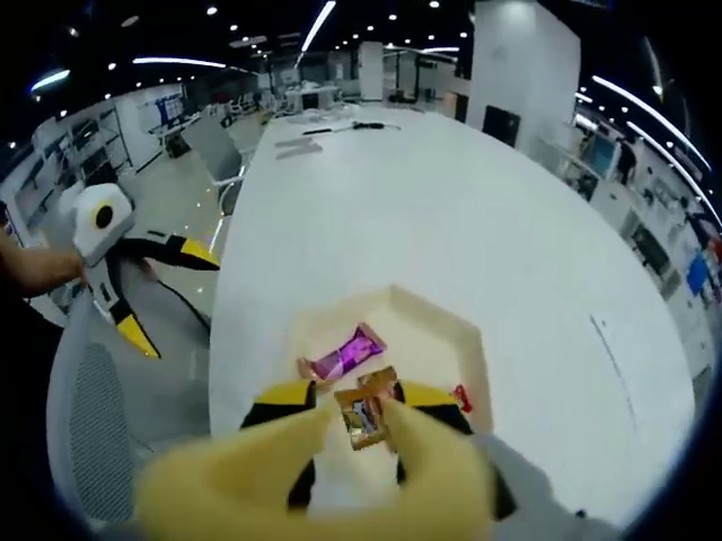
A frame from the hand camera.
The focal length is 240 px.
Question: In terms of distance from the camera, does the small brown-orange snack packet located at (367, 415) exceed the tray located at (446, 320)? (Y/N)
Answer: N.

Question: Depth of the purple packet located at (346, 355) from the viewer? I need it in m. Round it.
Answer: Around 0.22 metres.

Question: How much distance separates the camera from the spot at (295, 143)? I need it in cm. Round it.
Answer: Around 73 centimetres.

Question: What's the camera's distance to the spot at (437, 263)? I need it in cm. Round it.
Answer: Around 33 centimetres.

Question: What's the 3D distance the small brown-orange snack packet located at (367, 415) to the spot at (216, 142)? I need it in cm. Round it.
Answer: Around 152 centimetres.

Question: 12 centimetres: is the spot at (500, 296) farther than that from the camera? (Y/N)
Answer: Y.

